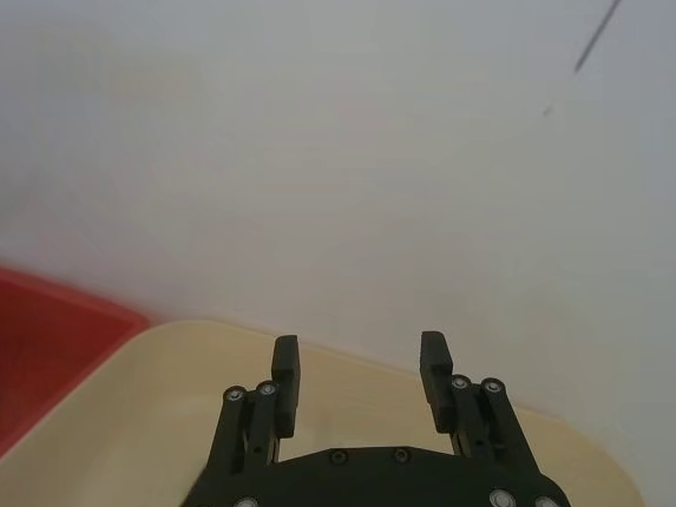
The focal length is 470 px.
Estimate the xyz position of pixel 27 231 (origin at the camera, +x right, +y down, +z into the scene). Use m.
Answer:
(-0.259, -0.018, 0.385)

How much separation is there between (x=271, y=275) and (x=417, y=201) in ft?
0.40

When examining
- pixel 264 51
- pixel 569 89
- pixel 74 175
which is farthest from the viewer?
pixel 74 175

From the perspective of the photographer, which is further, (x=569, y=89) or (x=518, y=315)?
(x=518, y=315)

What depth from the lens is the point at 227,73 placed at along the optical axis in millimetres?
292

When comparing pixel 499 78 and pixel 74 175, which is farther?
pixel 74 175

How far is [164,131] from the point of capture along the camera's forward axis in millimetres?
319

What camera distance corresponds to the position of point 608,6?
231mm

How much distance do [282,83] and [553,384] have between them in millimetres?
280

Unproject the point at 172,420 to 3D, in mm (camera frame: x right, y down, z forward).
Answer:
(-129, 131, 363)

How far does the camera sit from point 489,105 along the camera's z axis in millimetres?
265

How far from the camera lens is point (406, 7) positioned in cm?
25.4

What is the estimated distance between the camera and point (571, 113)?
0.26 metres

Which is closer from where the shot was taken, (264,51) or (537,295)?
(264,51)

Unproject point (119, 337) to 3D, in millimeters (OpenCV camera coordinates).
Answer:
(-171, 66, 364)

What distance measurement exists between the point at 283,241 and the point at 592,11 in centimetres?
22.8

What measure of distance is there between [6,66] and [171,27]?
0.447 ft

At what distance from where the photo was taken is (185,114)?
1.017 ft

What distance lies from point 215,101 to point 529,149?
198 millimetres

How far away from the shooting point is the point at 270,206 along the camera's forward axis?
1.065ft

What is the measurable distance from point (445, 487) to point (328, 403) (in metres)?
0.27

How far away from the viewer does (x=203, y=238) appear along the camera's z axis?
13.72 inches

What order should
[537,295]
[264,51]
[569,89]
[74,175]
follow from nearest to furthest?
[569,89] < [264,51] < [537,295] < [74,175]
